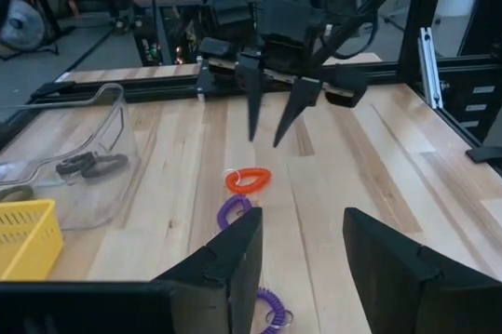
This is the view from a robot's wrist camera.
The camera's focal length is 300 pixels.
Sliding the purple keychain near column 268, row 297 over to the orange keychain near column 251, row 172 would move it in the image in this vertical direction: up.
Pushing the orange keychain near column 251, row 172 to the purple keychain near column 268, row 297 moves it, in depth from the camera, closer
To line up with the orange keychain near column 251, row 172, the gripper should sidestep left.
